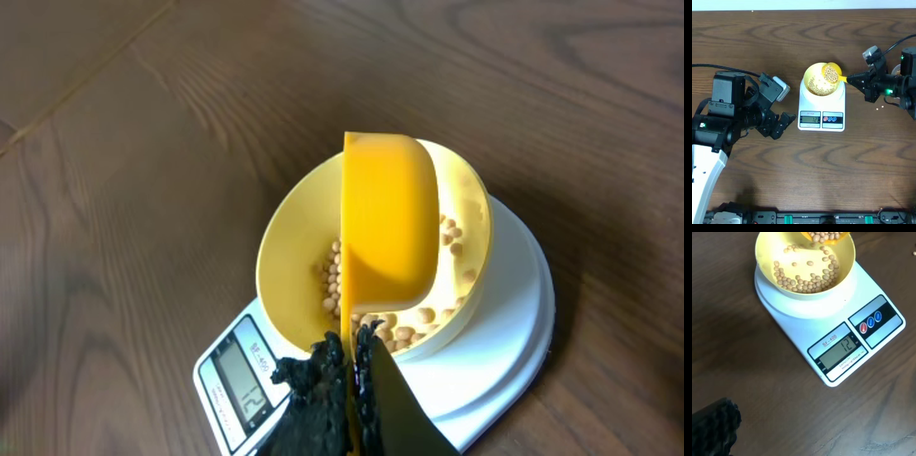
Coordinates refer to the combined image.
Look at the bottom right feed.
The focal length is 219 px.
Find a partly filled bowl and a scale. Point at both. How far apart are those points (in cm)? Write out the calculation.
Partly filled bowl: at (767, 247), depth ~ 27.1 cm
Scale: at (794, 320), depth ~ 29.6 cm
Difference across the image ~ 9.6 cm
Depth difference = 29.6 - 27.1 = 2.5 cm
Distance = sqrt(difference across the image**2 + depth difference**2) = sqrt(9.6**2 + 2.5**2) = 9.9 cm
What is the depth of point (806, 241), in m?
0.30
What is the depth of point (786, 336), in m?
0.31
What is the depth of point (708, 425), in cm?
8.2
